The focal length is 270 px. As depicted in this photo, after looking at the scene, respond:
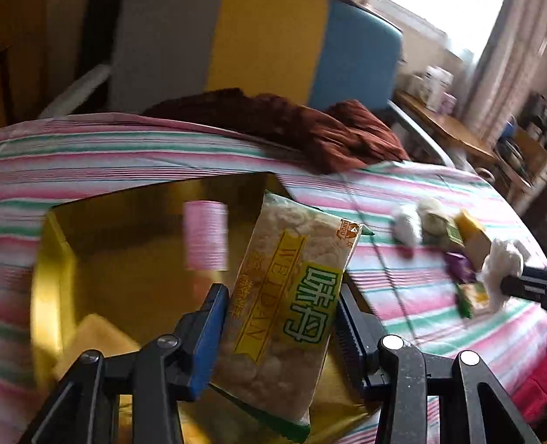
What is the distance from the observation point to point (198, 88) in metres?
0.848

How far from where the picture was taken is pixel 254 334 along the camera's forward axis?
9.9cm

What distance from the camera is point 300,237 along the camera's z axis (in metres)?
0.110

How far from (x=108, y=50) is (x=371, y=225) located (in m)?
1.051

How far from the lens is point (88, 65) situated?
0.730 meters

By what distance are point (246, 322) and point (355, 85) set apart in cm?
107.3

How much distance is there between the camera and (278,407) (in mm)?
86

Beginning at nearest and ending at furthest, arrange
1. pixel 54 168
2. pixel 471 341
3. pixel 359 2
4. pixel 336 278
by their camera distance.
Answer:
pixel 336 278, pixel 471 341, pixel 54 168, pixel 359 2

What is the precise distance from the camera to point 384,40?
2.813 ft

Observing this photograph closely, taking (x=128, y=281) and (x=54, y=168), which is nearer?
(x=128, y=281)

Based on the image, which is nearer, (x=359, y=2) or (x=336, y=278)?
(x=336, y=278)

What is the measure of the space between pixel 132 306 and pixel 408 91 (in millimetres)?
1606

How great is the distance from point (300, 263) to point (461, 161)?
133.5cm

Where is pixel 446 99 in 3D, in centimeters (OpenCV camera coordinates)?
(97.6, -69.3, 118.6)

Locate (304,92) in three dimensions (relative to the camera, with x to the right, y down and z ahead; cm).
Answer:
(11.6, -48.4, 92.3)

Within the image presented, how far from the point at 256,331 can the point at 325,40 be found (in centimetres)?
103.3

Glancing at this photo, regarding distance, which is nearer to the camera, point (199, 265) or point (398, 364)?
point (398, 364)

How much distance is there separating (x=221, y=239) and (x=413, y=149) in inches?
63.27

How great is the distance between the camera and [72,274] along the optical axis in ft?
0.741

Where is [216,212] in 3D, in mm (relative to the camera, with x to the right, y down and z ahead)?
(-54, -9, 250)

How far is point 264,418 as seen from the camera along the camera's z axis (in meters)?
0.087

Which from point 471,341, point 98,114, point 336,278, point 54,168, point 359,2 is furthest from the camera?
point 359,2

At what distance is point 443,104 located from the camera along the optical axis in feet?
3.935
